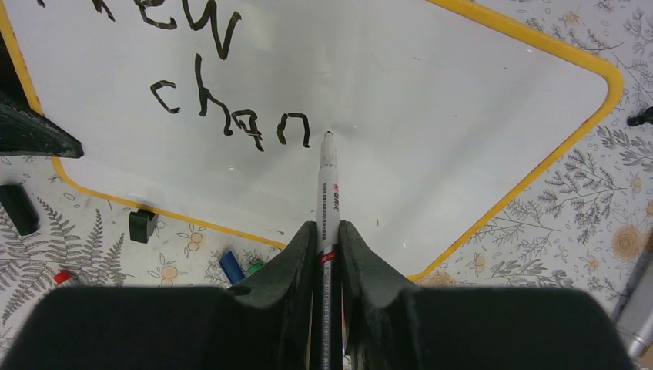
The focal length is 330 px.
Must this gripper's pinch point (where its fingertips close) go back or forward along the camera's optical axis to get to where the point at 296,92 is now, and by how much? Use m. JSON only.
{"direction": "forward", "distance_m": 0.026}

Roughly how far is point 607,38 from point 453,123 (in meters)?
0.34

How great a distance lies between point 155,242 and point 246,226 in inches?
3.29

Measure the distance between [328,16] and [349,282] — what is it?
0.390 ft

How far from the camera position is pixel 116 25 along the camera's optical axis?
15.8 cm

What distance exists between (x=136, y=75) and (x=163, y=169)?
70 millimetres

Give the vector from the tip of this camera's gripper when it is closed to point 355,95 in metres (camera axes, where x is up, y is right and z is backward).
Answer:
(0.067, 0.014, -0.024)

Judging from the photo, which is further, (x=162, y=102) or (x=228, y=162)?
(x=228, y=162)

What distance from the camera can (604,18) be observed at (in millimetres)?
371

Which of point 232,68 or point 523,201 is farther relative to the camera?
point 523,201

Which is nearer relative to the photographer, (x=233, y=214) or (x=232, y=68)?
(x=232, y=68)

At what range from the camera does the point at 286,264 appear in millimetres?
95

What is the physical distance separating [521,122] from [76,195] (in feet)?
1.07

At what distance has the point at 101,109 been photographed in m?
0.20

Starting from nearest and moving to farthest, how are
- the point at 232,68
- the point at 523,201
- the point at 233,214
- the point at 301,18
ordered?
the point at 301,18 → the point at 232,68 → the point at 233,214 → the point at 523,201

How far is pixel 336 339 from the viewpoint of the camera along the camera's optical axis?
0.319ft

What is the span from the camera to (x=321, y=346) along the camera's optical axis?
9.5 cm

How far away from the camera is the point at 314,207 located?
0.24 meters

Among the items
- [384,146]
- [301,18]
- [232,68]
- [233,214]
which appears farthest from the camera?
[233,214]

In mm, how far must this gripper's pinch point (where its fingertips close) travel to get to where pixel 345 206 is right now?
89

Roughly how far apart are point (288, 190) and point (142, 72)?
11.0 cm

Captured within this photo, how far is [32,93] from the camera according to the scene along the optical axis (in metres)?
0.19

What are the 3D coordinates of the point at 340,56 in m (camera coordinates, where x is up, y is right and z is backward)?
(0.063, 0.005, -0.160)

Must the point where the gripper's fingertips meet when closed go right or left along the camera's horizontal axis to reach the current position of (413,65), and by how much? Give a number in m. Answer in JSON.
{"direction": "right", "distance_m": 0.041}

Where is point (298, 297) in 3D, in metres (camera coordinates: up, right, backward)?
(-0.025, -0.007, -0.075)

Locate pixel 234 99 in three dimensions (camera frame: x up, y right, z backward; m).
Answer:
(0.049, -0.052, -0.183)

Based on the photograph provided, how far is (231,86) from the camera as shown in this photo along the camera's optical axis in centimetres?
17.7
